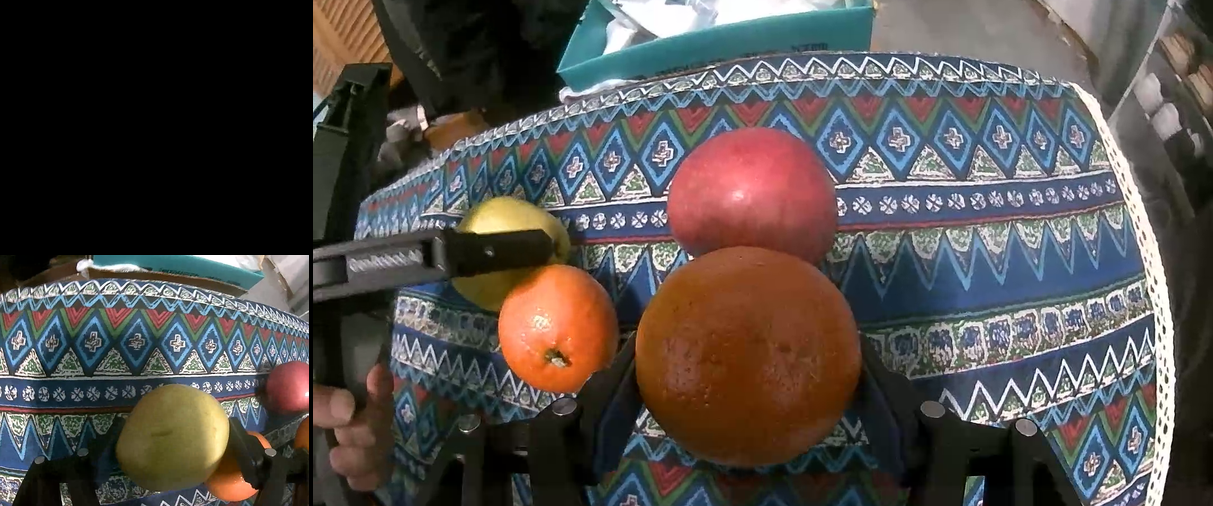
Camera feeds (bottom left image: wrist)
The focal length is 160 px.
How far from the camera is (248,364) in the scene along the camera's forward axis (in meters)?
0.166

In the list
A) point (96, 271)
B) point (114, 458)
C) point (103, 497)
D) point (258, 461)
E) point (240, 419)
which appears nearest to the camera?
point (258, 461)

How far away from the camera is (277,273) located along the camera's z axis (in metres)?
0.970

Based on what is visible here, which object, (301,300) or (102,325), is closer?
(102,325)

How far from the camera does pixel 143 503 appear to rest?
0.113 metres

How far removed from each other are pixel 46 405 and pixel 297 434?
0.760ft

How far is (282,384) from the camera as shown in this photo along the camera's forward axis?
0.417ft

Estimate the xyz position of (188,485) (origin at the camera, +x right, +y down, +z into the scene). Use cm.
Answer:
(1.7, 6.0, 7.8)

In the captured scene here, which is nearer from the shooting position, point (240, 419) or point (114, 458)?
point (114, 458)

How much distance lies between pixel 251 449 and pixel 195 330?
114mm

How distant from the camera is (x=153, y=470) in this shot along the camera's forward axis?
2.89 inches

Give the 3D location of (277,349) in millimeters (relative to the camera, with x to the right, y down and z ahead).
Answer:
(173, -44, 182)

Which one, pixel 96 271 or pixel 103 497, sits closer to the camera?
pixel 103 497

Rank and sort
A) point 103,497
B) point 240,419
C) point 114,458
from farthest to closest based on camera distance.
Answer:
1. point 240,419
2. point 103,497
3. point 114,458

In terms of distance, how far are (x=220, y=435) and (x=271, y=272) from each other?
67.02 inches

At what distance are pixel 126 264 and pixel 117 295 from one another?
0.135 m

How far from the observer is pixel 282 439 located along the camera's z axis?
16.5cm

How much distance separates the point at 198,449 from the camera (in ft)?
0.243

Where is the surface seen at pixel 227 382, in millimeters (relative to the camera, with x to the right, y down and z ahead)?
(75, 3, 158)

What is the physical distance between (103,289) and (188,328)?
87 millimetres

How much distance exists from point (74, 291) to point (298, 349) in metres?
0.329

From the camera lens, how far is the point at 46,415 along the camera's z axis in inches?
4.10

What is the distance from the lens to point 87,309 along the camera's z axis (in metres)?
0.121
